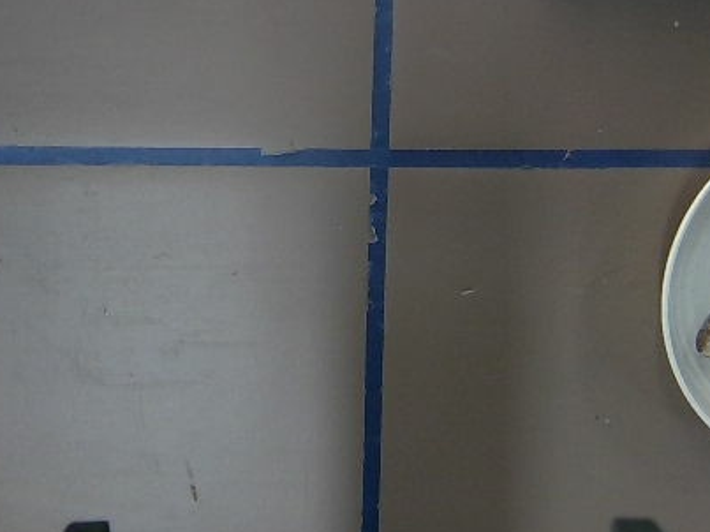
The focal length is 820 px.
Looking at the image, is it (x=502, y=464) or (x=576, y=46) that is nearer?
(x=576, y=46)

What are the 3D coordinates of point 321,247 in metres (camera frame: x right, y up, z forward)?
(-0.019, 0.010, 0.451)

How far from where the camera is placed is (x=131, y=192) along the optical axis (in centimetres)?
43.8

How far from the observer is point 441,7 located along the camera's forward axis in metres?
0.432

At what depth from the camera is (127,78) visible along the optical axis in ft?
1.401

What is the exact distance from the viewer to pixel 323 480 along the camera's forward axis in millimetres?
475

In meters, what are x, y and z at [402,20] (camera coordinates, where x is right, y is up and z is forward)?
(0.025, 0.130, 0.432)

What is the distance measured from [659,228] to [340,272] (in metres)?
0.176

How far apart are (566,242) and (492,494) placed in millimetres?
151

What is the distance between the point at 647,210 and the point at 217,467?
0.280 m

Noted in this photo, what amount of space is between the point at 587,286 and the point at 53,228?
29.7 cm

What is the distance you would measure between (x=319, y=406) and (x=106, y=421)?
4.81 inches

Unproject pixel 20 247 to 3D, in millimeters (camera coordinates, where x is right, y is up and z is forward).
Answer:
(-185, 10, 439)

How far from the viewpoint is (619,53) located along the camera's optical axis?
44.3 centimetres

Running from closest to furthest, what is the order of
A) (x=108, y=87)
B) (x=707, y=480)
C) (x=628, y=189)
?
(x=108, y=87) → (x=628, y=189) → (x=707, y=480)

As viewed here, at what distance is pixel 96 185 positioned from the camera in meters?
0.436

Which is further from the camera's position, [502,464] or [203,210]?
[502,464]

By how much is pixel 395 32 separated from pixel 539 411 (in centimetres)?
22.6

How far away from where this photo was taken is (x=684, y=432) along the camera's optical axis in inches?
19.06

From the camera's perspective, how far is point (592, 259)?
1.517 ft

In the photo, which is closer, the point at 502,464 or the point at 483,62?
the point at 483,62

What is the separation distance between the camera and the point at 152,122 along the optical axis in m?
0.432

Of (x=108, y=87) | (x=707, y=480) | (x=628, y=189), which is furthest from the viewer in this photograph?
(x=707, y=480)
